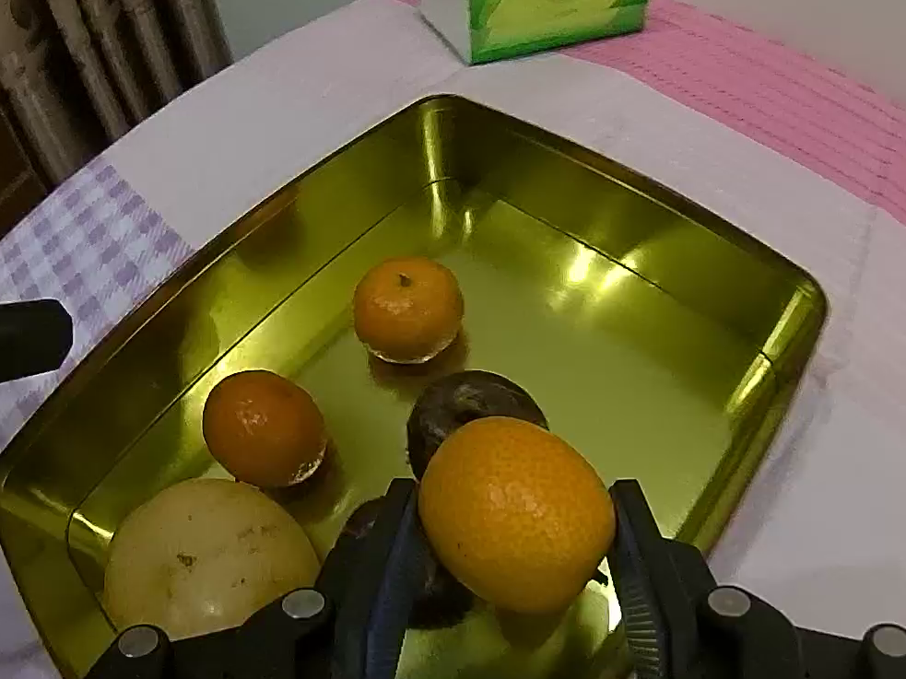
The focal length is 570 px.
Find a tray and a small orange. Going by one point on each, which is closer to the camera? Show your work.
Tray: pixel (662, 338), depth ≈ 20.4 cm
Small orange: pixel (405, 301), depth ≈ 17.7 cm
Compare the depths: 17.7 < 20.4
Answer: small orange
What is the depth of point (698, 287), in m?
0.201
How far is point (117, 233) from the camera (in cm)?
23.8
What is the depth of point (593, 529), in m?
0.098
